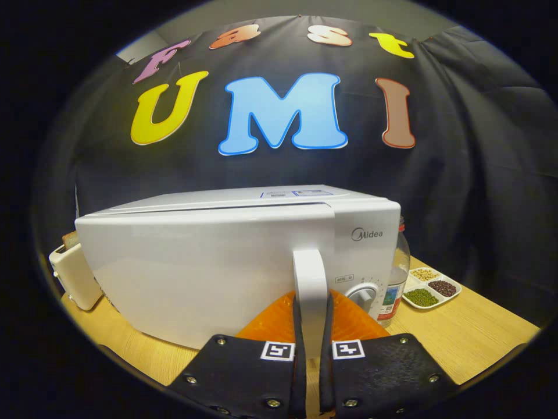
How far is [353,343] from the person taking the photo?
0.06m

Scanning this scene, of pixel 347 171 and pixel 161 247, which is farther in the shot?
pixel 347 171

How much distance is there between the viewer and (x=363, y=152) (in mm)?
469

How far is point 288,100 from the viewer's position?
447mm

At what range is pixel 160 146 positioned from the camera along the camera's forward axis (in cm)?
48.5

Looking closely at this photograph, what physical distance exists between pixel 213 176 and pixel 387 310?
1.726 feet

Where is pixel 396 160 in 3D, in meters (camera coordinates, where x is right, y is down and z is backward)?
(0.343, -0.173, -0.474)

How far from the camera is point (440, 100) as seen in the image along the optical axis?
396mm

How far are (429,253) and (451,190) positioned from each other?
0.909 ft

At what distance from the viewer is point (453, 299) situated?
22.3cm

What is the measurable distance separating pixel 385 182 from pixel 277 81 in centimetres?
47.5

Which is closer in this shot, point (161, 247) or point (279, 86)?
point (161, 247)

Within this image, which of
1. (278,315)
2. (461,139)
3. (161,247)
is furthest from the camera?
(461,139)

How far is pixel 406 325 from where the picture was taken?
0.21m

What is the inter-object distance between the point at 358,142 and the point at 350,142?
0.03m

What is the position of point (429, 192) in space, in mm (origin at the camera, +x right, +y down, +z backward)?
(490, -71, -483)

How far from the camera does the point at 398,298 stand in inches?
8.24

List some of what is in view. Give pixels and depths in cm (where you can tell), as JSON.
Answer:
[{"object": "white toaster", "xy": [72, 276]}, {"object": "white microwave", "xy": [214, 262], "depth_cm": 14.0}, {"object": "clear bottle", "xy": [396, 279]}, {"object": "control knob", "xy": [364, 295]}]
